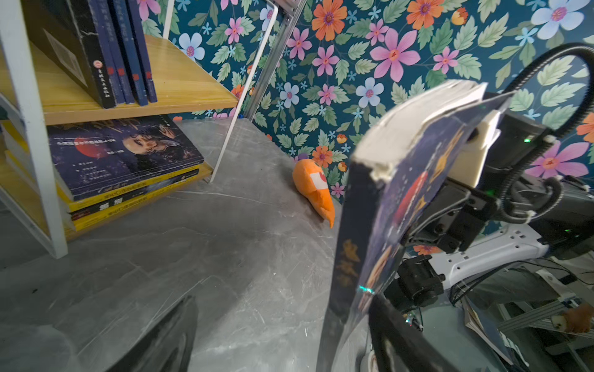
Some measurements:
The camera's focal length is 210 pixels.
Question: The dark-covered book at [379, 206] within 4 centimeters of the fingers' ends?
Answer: no

